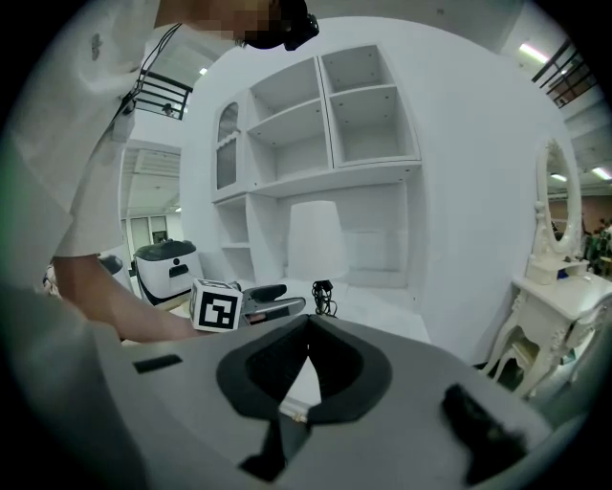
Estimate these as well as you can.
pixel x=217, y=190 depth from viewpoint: 71.2 centimeters
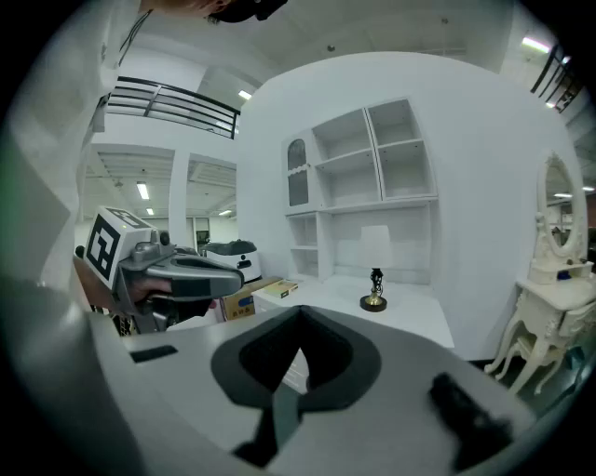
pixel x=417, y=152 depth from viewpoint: 63.6 centimeters
